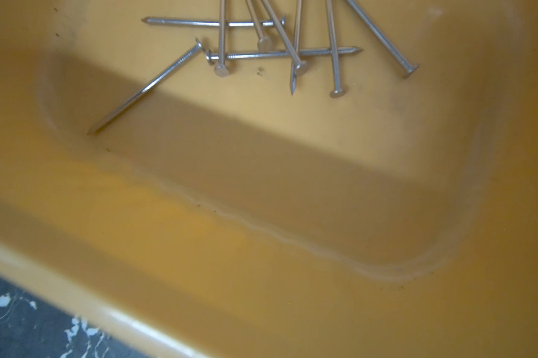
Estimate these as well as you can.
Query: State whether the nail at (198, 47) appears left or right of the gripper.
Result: left
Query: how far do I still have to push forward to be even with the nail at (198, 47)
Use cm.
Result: approx. 6.4 centimetres
